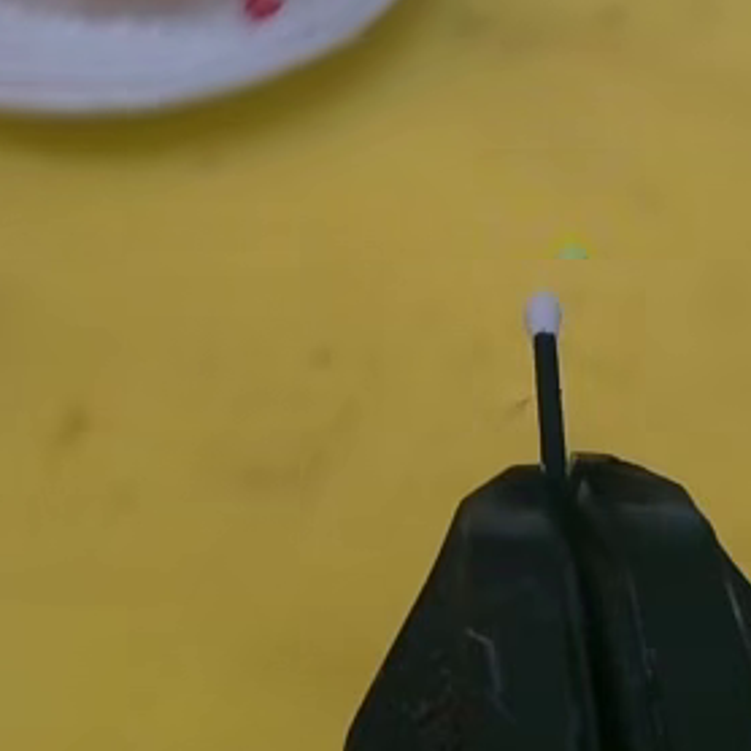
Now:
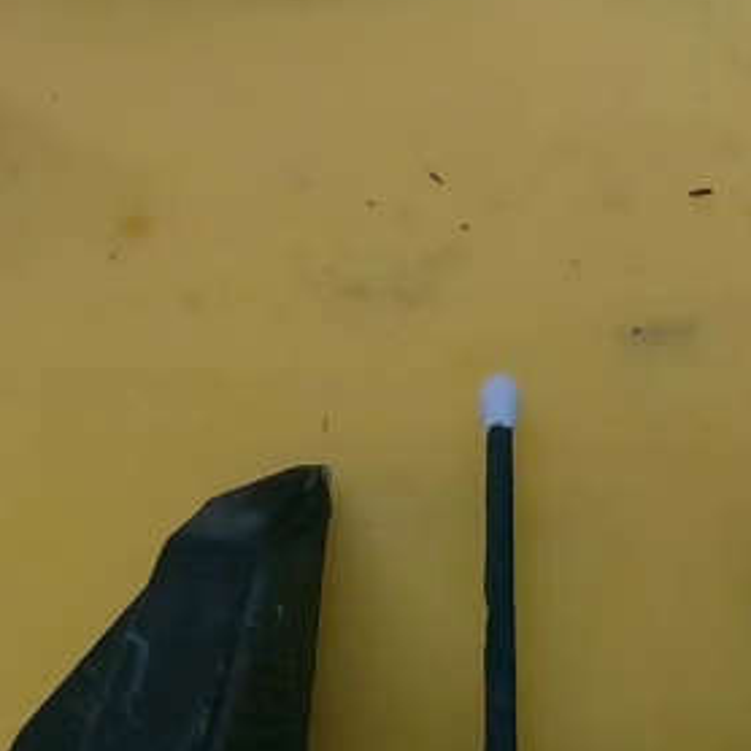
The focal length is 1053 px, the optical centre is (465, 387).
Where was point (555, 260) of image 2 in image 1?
[423, 431]
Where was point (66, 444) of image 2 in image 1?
[29, 636]
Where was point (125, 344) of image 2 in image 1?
[71, 539]
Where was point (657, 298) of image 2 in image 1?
[508, 461]
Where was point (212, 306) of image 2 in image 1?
[140, 498]
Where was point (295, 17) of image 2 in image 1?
[202, 193]
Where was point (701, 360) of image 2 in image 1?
hidden
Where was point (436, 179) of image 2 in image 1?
[325, 357]
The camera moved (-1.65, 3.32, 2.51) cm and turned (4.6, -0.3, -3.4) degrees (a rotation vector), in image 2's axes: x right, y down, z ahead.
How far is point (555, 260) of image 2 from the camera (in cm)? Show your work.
Same point in image 1: (423, 431)
Lens distortion: small
Without the rotation = (423, 431) rotated by (-4.6, 0.3, 3.4) degrees = (423, 514)
Parallax in y = 514 − 260 = 254 px
Pixels from centre = 514 − 387 = 127 px
Depth = (focal length × move down − pixels from centre × move ahead) / parallax = (1053 × 3.32 − 127 × 2.51) / 254 = (3495.96 − 318.77) / 254 = 3177.19 / 254 = 12.5 cm
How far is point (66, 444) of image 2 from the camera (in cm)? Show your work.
Same point in image 1: (29, 636)
Lens distortion: small
Without the rotation = (29, 636) rotated by (-4.6, 0.3, 3.4) degrees = (9, 700)
Parallax in y = 700 − 444 = 256 px
Pixels from centre = 700 − 387 = 313 px
Depth = (focal length × move down − pixels from centre × move ahead) / parallax = (1053 × 3.32 − 313 × 2.51) / 256 = (3495.96 − 785.63) / 256 = 2710.33 / 256 = 10.6 cm
